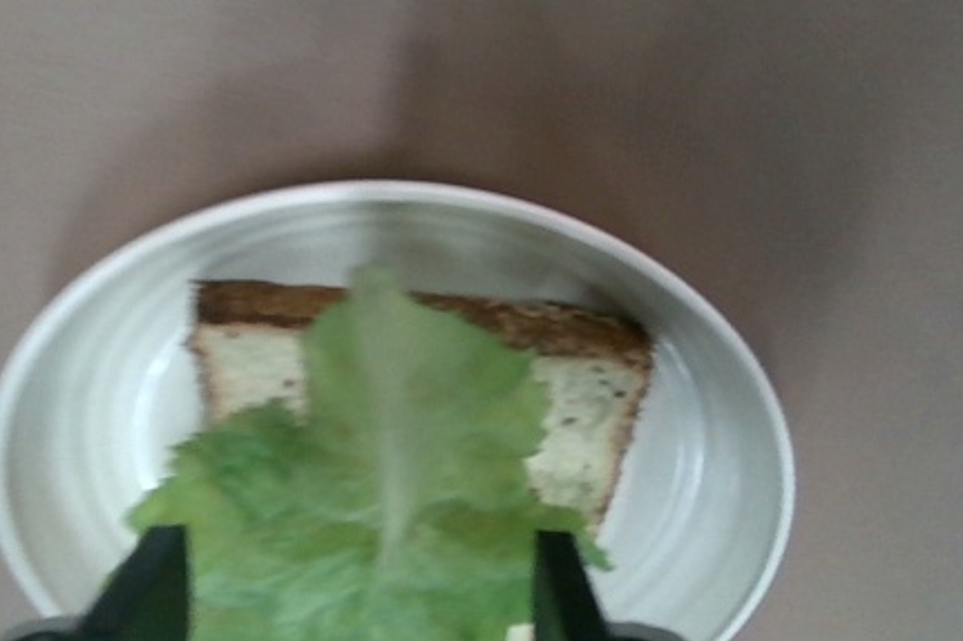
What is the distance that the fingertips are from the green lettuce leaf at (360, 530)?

1.6 centimeters

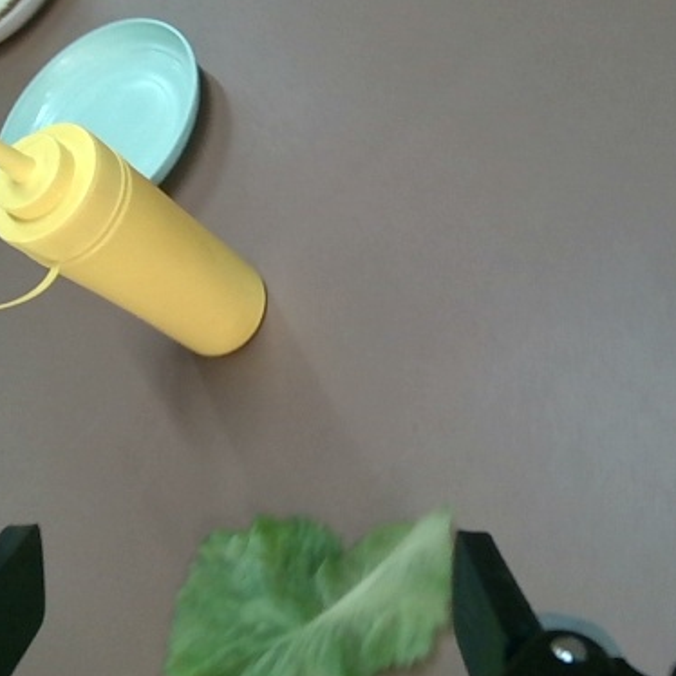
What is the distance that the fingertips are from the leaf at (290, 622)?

19.9 centimeters

